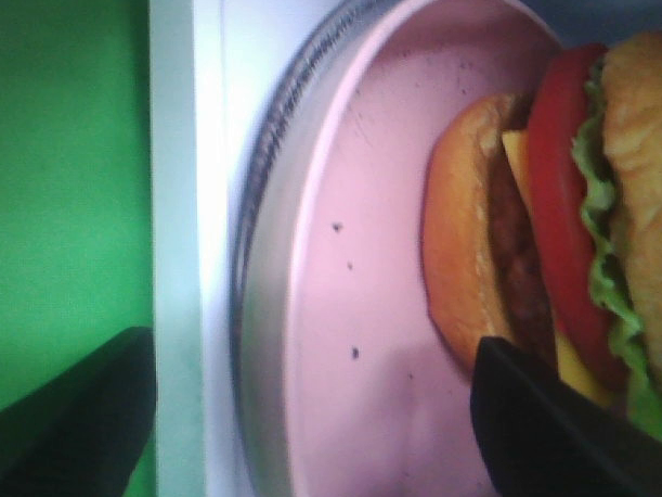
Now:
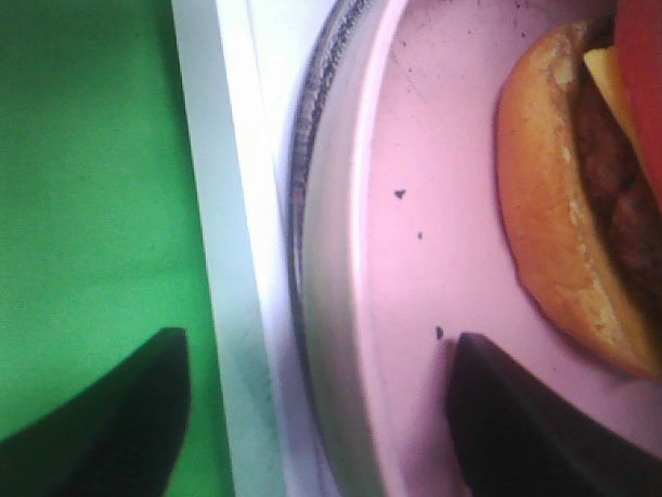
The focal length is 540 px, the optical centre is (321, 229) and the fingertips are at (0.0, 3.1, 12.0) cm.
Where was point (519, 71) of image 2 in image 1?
[452, 130]
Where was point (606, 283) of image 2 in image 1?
[497, 327]
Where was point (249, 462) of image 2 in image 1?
[174, 453]
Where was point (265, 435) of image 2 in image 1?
[192, 431]
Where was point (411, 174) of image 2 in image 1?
[349, 211]
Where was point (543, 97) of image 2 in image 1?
[468, 159]
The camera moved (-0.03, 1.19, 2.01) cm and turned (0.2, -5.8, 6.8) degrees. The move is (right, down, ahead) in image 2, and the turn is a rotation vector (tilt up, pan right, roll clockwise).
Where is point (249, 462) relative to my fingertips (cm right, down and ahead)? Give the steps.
Match in image 1: (174, 453)
Lens distortion: small, but the shift is too small to rely on once the turn is undone
Depth ~ 11.2 cm
Right of the camera = (x - centre x) * depth / focal length = (249 - 321) * 11.2 / 540 = -1.5 cm
Down from the camera = (y - centre y) * depth / focal length = (462 - 229) * 11.2 / 540 = 4.8 cm
From the fingertips = (right, down, depth) - fingertips = (-1.5, 4.8, 11.2) - (0.0, 3.1, 12.0) = (-1.5, 1.7, -0.8) cm
Between the fingers? maybe
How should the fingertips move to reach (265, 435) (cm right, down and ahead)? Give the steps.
Match in image 1: (192, 431)
Lens distortion: small
Corrected for the turn = (192, 431) rotated by (-0.2, 5.8, -6.8) degrees = (273, 440)
Parallax in x = 273 - 265 = 8 px, too small to triangulate
Depth ~ 10.6 cm
Right of the camera = (x - centre x) * depth / focal length = (265 - 321) * 10.6 / 540 = -1.1 cm
Down from the camera = (y - centre y) * depth / focal length = (435 - 229) * 10.6 / 540 = 4.0 cm
From the fingertips = (right, down, depth) - fingertips = (-1.1, 4.0, 10.6) - (0.0, 3.1, 12.0) = (-1.1, 0.9, -1.4) cm
Between the fingers? yes
